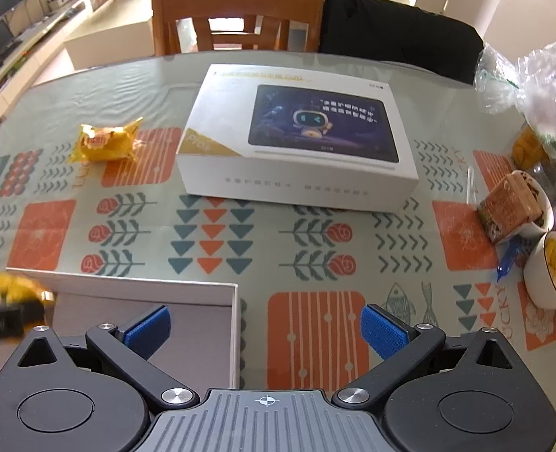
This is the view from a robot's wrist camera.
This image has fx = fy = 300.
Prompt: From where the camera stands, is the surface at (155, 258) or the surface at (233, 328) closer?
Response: the surface at (233, 328)

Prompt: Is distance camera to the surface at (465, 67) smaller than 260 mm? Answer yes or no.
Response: no

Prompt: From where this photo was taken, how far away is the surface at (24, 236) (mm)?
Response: about 297 mm

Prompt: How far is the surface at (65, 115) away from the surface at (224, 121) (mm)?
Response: about 356 mm

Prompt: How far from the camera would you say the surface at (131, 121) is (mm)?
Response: about 401 mm

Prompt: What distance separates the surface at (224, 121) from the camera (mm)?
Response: about 304 mm

